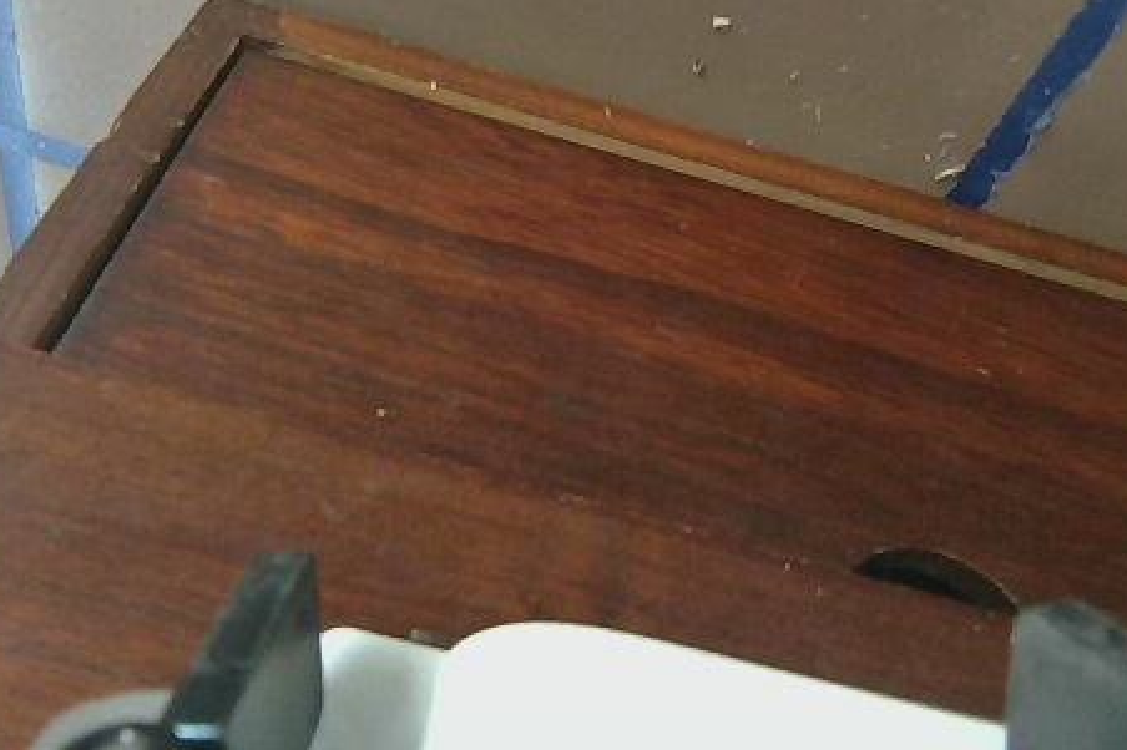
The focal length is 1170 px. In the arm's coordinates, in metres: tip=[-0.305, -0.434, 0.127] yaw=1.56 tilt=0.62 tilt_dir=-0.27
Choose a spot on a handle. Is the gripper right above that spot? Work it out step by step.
Handle: pixel (639, 726)
Where the gripper would land: (750, 17)
Offset right in the image ≈ -0.002 m
Offset up in the image ≈ -0.027 m
Image right, in the arm's axes = (cos(yaw), sin(yaw)) = (cos(1.56), sin(1.56)) = (0.011, 1.000)
Image up, in the arm's axes = (-sin(yaw), cos(yaw)) = (-1.000, 0.011)
Move = offset right × image right + offset up × image up = -0.002 × (0.011, 1.000) + (-0.027) × (-1.000, 0.011) = (0.027, -0.002) m
Target = tip + move = (-0.305, -0.434) + (0.027, -0.002) = (-0.278, -0.436) m
Distance to move = √(0.027² + (-0.002)²) = 0.027 m
Lined up (within 0.02 m)? 0.027 ≥ 0.02, so no
